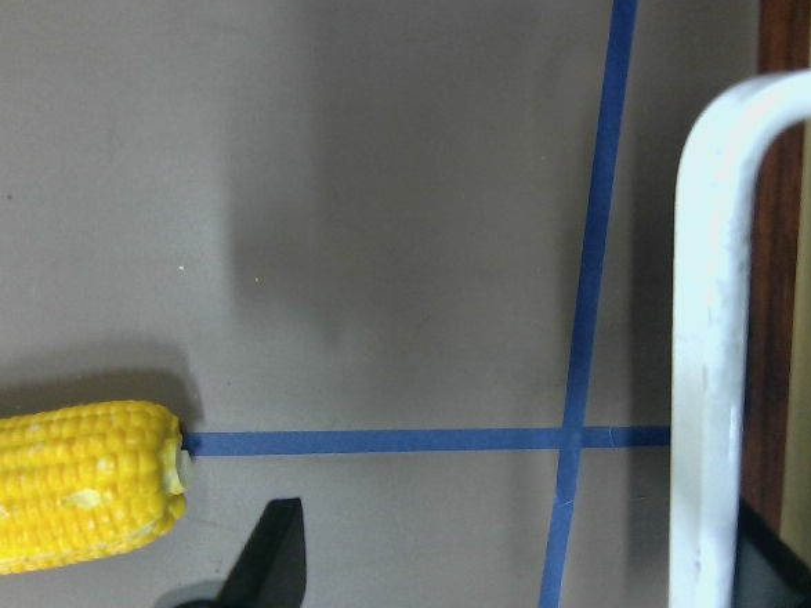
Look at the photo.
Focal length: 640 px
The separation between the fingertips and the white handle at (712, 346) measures 7.1 cm.
